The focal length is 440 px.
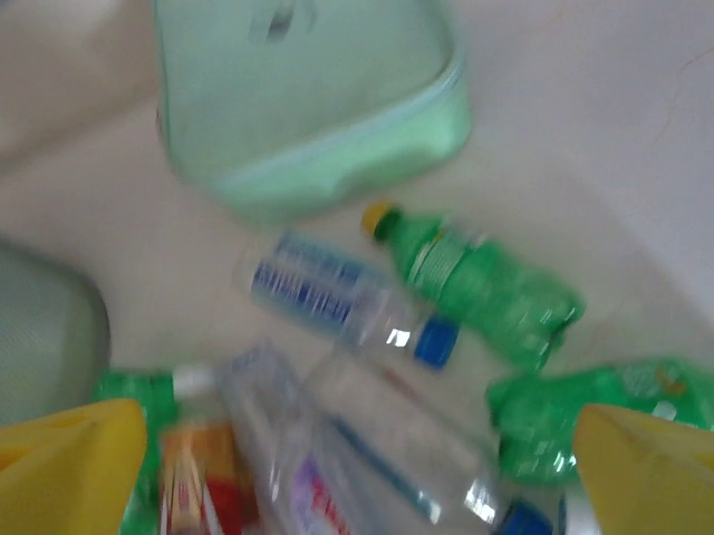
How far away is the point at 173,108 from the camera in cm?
33.7

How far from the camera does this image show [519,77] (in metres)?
0.37

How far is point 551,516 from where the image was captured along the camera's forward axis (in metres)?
0.25

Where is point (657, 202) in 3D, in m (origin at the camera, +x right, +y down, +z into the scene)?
(0.213, -0.046, 0.305)

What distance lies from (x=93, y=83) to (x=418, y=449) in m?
0.51

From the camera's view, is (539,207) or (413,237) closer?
(413,237)

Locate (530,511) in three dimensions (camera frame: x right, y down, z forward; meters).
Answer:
(0.096, 0.134, 0.238)

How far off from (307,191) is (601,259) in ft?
0.72

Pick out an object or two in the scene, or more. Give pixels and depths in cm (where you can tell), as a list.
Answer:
- clear bottle (335, 292)
- green bottle (480, 279): 26.6 cm

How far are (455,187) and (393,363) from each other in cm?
14.7

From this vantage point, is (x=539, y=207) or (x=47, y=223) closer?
(x=539, y=207)

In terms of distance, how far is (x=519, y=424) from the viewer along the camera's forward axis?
0.794 ft

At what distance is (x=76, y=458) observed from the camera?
0.239 feet

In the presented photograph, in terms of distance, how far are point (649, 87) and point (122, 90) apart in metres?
0.53

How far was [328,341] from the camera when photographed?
0.34 m

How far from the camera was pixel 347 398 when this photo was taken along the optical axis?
0.27 m

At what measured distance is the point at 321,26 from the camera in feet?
1.06

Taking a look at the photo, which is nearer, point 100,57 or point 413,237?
point 413,237
